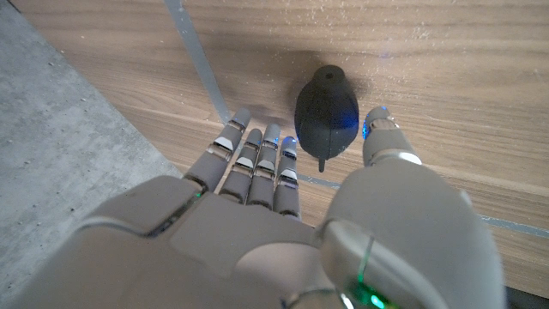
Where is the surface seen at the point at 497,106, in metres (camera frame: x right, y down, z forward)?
(0.154, -0.035, 0.134)

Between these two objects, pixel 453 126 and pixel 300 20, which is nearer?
pixel 300 20

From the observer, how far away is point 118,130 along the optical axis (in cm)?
33.7

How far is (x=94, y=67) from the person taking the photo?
0.247 metres

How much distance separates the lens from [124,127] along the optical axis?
345 millimetres

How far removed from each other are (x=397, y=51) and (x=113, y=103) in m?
0.391

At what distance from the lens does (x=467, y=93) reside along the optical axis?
134 millimetres

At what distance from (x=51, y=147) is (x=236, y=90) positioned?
27.9 cm

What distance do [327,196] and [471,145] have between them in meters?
0.199

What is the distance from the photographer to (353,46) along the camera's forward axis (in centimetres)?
13.2

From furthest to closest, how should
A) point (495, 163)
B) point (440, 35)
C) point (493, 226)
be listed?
point (493, 226)
point (495, 163)
point (440, 35)

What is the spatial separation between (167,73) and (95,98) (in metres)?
0.179

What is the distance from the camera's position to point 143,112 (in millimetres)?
303

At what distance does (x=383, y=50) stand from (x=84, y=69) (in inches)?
14.21

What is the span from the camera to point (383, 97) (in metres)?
0.155

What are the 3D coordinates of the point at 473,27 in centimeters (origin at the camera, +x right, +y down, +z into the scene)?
(10.9, -6.9, 10.6)

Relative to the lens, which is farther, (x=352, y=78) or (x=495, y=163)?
(x=495, y=163)

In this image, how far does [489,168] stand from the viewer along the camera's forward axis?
0.585 feet

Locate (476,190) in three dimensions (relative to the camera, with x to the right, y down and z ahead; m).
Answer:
(0.217, 0.030, 0.208)

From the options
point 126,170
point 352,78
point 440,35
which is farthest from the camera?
point 126,170

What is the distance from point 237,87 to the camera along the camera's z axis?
0.196 m

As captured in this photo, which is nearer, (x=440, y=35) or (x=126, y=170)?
(x=440, y=35)

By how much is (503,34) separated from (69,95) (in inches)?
17.62
